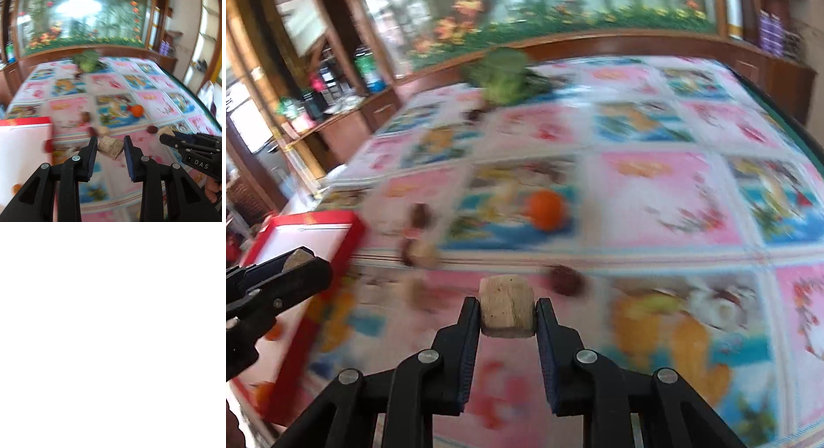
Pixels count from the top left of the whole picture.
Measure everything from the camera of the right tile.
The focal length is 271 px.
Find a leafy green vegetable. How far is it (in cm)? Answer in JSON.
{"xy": [506, 77], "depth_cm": 38.6}
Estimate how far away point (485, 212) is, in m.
0.253
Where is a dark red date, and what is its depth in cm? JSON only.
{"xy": [565, 280], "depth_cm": 16.9}
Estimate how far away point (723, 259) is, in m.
0.151
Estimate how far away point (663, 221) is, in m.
0.189
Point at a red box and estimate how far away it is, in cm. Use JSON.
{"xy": [309, 241], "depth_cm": 30.6}
